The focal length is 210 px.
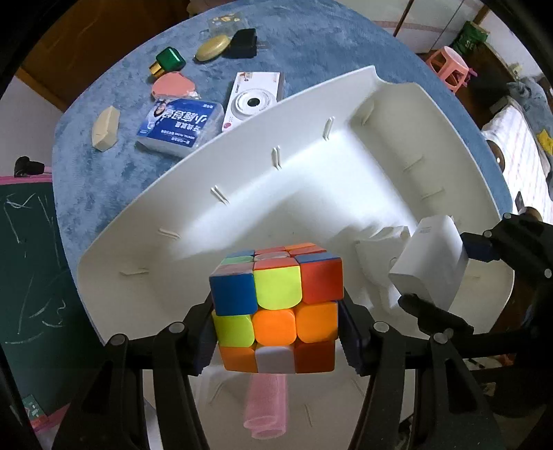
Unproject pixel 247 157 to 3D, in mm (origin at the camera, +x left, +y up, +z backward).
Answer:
(22, 55, -151)

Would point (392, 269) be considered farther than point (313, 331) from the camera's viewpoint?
Yes

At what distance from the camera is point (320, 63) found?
213mm

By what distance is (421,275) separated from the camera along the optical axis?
3.93 inches

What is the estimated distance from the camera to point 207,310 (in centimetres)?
8.9

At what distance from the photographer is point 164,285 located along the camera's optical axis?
0.608 ft

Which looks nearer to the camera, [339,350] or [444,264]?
[444,264]

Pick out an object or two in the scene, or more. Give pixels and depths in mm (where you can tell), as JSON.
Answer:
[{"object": "cream block", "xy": [105, 128]}, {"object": "charger", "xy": [429, 263], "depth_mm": 102}, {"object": "gold oval case", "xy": [213, 47]}, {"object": "black adapter", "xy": [244, 42]}, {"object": "multicoloured puzzle cube", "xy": [277, 305], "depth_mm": 82}, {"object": "white bin", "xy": [145, 222], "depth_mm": 132}]

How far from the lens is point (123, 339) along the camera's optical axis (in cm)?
6.2

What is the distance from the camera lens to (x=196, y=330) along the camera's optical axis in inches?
2.94

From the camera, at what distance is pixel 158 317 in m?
0.171

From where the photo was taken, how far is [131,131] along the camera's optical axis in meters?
0.204

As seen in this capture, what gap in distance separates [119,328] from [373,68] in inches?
11.13

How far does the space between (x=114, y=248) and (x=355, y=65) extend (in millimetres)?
345

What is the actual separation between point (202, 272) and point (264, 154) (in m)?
0.119

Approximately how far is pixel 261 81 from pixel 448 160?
0.203 m

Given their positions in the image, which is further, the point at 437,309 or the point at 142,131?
the point at 142,131

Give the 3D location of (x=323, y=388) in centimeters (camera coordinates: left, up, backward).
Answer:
(-4.9, -16.6, -17.6)
